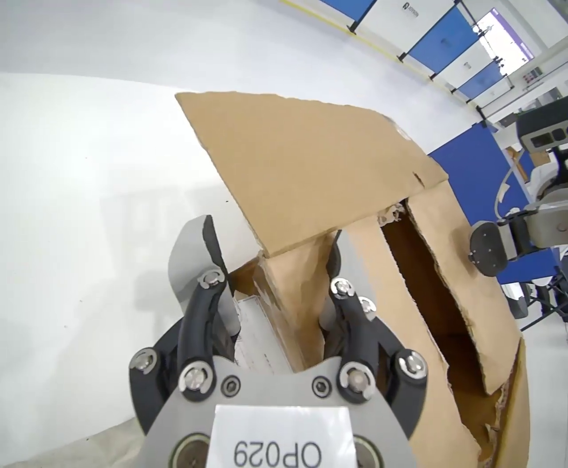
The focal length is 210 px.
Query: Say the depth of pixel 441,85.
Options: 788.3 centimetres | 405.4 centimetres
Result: 405.4 centimetres
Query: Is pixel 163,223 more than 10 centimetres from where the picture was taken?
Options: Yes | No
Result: Yes
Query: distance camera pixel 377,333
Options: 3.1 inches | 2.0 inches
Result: 3.1 inches
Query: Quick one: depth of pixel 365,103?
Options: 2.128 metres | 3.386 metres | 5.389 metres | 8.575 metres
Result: 2.128 metres
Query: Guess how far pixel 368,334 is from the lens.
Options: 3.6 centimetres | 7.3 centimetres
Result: 7.3 centimetres
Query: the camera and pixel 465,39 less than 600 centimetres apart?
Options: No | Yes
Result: Yes
